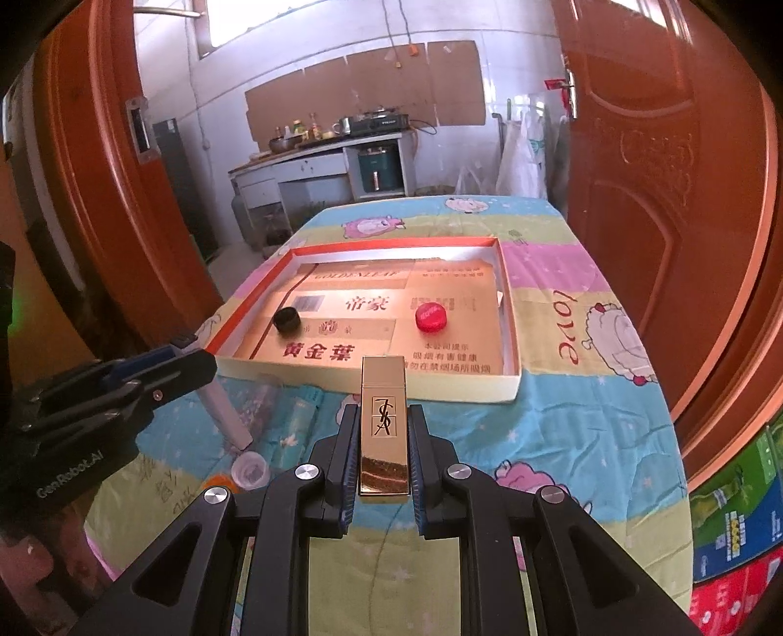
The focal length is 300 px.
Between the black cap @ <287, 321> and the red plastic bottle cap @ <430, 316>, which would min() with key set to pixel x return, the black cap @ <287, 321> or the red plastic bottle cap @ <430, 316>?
the black cap
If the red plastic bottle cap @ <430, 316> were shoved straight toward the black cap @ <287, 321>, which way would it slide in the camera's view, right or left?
left
